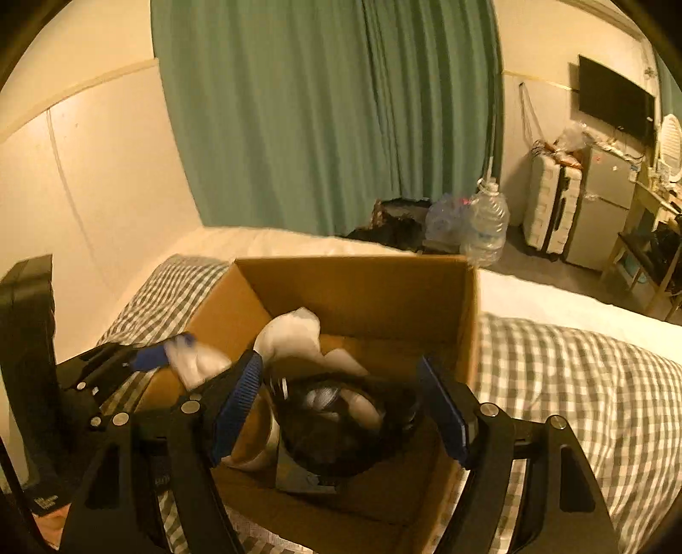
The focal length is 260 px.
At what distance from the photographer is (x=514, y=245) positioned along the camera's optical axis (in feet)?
4.845

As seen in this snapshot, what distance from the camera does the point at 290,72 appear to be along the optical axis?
0.871 m

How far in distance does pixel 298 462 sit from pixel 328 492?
0.117 ft

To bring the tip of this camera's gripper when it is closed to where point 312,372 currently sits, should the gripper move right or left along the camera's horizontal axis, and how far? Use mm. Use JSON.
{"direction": "left", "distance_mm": 24}

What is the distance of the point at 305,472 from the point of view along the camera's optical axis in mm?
167

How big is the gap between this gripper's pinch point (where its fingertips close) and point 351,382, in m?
0.074

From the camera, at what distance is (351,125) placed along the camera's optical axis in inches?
54.41

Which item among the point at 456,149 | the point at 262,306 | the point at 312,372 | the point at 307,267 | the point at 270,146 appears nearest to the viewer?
the point at 312,372

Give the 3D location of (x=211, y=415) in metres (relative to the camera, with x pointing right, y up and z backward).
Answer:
(-0.039, -0.039, -0.066)

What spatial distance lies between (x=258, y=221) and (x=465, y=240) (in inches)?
44.33

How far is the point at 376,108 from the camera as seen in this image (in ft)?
5.336

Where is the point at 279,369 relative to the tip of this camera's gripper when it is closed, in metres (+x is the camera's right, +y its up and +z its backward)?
(-0.051, -0.032, -0.074)

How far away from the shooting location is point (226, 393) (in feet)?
0.249

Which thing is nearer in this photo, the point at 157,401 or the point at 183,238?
the point at 157,401

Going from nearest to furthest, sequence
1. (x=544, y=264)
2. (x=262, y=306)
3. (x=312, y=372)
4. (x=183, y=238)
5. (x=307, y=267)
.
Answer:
(x=312, y=372) → (x=307, y=267) → (x=262, y=306) → (x=183, y=238) → (x=544, y=264)

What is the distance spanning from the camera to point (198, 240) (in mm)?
654

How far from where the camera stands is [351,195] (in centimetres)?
157.2

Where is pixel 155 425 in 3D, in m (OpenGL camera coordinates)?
(-0.058, -0.044, -0.058)

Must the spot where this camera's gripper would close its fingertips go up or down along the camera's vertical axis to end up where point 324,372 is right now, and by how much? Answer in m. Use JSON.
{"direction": "down", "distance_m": 0.032}

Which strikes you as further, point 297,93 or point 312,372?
point 297,93

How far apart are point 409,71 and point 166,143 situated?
177.2 cm

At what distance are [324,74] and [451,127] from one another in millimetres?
1026

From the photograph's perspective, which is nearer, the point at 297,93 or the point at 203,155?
the point at 203,155

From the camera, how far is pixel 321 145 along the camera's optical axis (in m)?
1.220

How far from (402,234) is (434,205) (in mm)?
292

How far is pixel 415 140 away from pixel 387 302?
1980mm

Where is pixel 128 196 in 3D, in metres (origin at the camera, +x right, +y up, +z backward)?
(-0.530, 0.222, -0.466)
